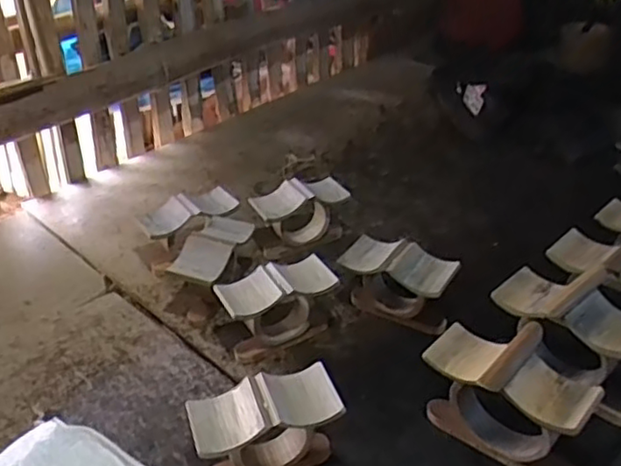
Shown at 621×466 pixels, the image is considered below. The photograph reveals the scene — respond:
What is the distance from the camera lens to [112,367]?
62.7 cm

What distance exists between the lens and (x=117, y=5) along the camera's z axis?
3.008 ft

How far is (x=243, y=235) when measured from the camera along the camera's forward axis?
70.9cm

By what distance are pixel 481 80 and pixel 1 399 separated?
0.790 meters

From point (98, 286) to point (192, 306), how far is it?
127mm

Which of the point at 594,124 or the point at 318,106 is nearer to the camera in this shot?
the point at 594,124

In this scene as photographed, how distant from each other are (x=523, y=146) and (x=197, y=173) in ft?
1.642

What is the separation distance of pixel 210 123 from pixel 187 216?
426mm

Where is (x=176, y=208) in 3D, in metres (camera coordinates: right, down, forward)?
(-0.153, -0.028, 0.734)

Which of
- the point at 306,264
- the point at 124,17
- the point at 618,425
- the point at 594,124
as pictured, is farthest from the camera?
the point at 594,124

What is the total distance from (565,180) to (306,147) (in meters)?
0.389

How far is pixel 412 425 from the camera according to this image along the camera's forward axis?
0.561 m

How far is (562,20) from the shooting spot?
1.286m

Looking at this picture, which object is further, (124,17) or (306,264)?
(124,17)

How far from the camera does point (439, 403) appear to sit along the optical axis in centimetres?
55.5

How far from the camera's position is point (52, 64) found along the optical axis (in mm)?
846

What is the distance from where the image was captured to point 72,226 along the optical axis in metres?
0.846

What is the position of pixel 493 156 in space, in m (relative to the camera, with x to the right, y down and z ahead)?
(0.278, -0.117, 0.999)

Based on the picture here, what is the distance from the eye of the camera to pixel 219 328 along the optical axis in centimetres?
66.9

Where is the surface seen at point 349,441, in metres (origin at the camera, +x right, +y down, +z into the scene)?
(0.033, 0.176, 0.550)

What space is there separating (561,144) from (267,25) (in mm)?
503

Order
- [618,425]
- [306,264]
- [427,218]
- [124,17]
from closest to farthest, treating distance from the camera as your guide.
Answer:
[618,425] < [306,264] < [427,218] < [124,17]

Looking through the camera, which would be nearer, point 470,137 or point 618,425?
point 618,425
